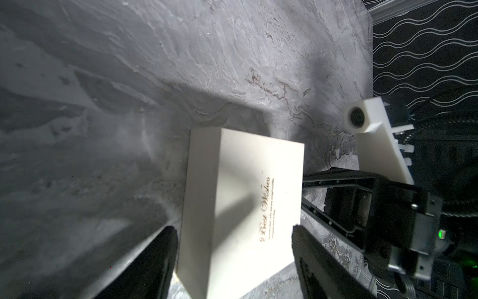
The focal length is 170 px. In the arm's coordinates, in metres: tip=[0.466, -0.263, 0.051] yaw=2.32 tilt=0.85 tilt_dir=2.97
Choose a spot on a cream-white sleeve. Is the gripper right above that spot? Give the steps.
Cream-white sleeve: pixel (245, 194)
Spot straight below the gripper: (233, 234)
Gap right in the picture ~ 0.009 m
Gap up in the picture ~ 0.020 m
Picture right, in the arm's axes = (cos(yaw), sin(yaw)) = (cos(2.32), sin(2.32)) = (-0.681, 0.732)
Picture up, in the arm's axes = (-sin(yaw), cos(yaw)) = (-0.732, -0.681)
Move = gap right * picture right + gap up * picture up = 0.009 * (-0.681, 0.732) + 0.020 * (-0.732, -0.681) = (-0.021, -0.007) m
Target = tip + move = (0.466, -0.263) + (-0.021, -0.007) = (0.445, -0.270) m
Length of the move = sqrt((-0.021)**2 + (-0.007)**2) = 0.022 m
Lined up (within 0.02 m)? 0.022 >= 0.02, so no
